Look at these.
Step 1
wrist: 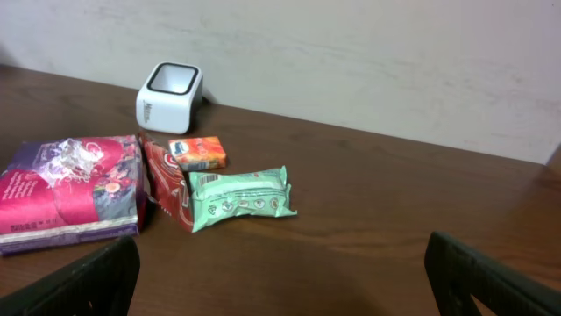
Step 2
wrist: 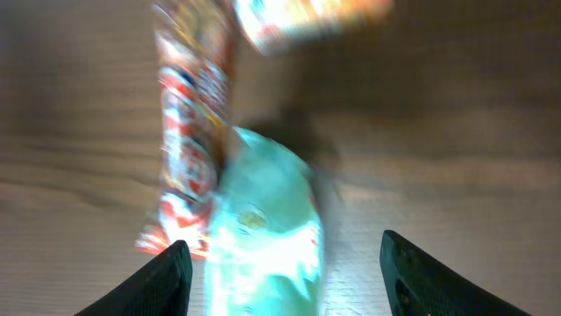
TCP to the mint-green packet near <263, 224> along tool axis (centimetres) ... 3.7
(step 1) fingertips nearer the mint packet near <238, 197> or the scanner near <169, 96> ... mint packet
